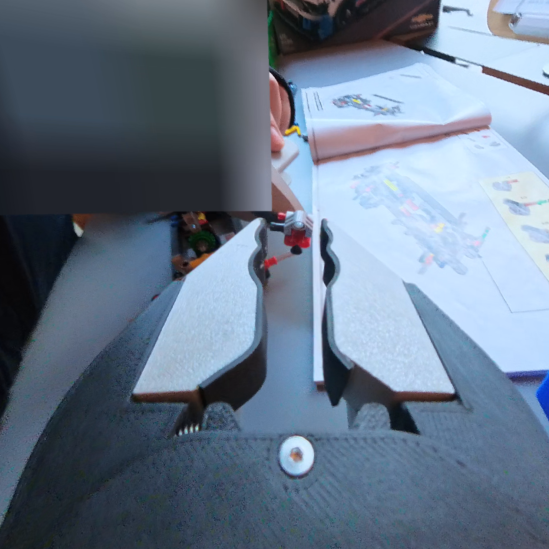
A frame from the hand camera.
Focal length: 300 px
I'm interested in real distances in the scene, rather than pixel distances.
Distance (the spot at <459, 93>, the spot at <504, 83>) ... 3.0 in
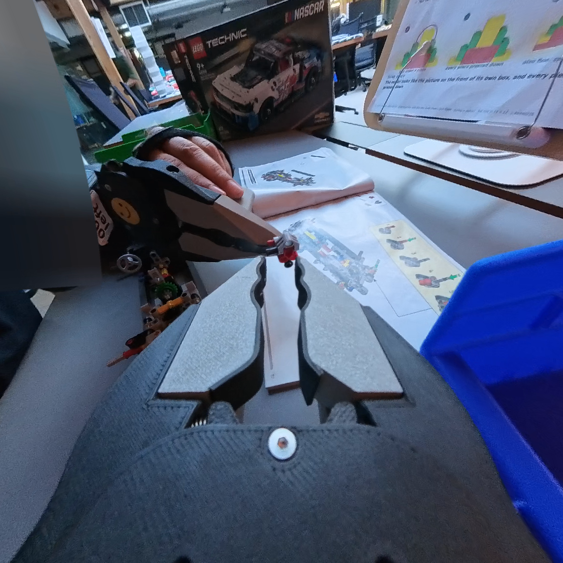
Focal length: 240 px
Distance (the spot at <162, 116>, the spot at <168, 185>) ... 31.7 in
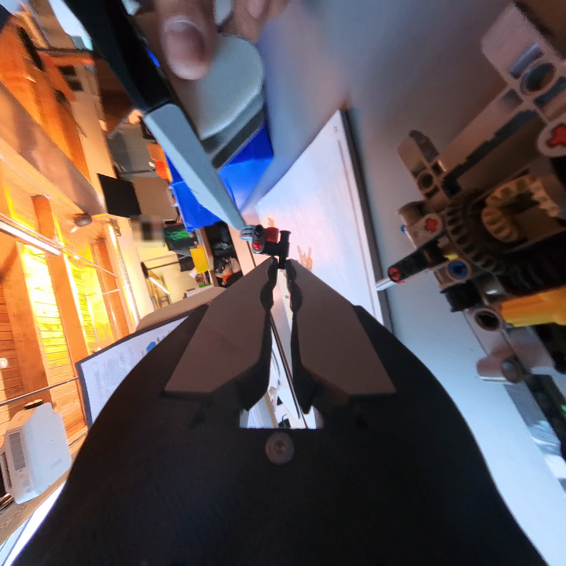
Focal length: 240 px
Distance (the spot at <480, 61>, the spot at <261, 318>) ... 4.3 in
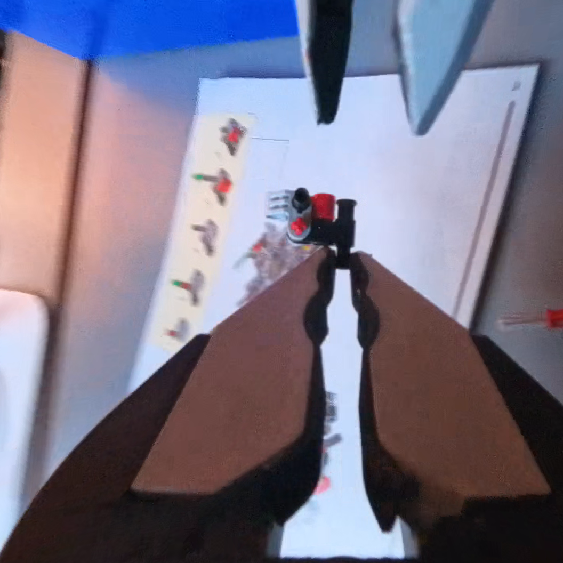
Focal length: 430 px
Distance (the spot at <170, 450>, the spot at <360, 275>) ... 2.7 in
